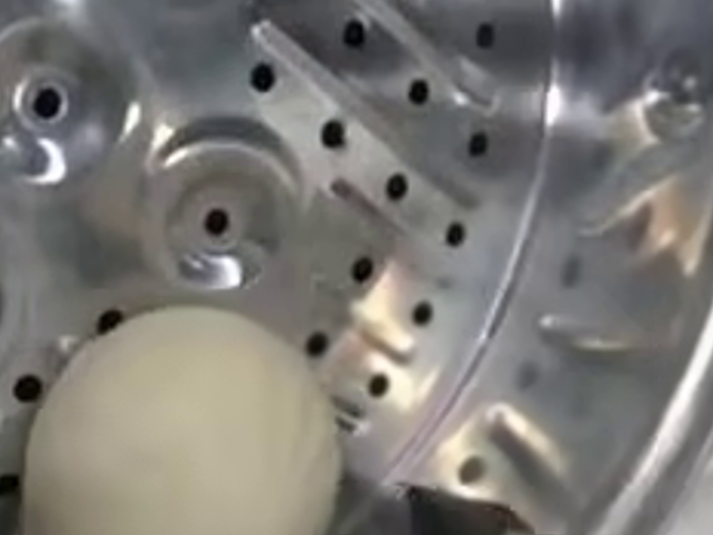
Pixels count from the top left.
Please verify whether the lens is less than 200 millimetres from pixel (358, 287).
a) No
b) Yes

a

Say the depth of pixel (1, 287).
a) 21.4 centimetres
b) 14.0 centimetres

a

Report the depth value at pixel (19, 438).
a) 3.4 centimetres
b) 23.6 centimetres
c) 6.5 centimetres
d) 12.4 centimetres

b

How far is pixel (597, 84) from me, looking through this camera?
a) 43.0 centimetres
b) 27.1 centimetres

b

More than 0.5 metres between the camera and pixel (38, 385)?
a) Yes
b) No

b

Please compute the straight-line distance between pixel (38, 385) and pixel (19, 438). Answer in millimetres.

16 millimetres

